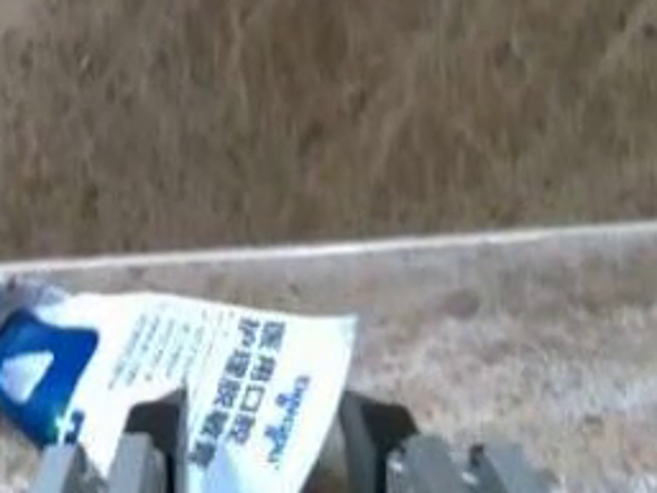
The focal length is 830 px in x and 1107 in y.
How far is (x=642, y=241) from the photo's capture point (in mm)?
340

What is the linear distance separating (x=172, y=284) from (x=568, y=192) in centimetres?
15.9

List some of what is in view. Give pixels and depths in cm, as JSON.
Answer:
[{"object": "white tube", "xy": [129, 369], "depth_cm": 25.0}]

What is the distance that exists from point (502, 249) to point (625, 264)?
0.04 meters

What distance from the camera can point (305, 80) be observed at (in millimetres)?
320

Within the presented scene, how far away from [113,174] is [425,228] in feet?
0.41

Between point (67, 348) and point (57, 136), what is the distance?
90 millimetres

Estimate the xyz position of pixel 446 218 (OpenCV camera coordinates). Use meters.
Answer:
(0.045, -0.009, 0.341)

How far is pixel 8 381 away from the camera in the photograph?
0.25 meters

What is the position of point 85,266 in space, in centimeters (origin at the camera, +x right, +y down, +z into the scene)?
(-10.1, 0.6, 33.4)

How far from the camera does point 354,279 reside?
1.057 ft

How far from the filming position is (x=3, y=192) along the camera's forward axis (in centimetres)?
32.4

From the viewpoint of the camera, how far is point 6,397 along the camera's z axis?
0.820 ft

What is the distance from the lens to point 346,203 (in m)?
0.34

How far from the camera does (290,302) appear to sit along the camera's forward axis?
312 mm
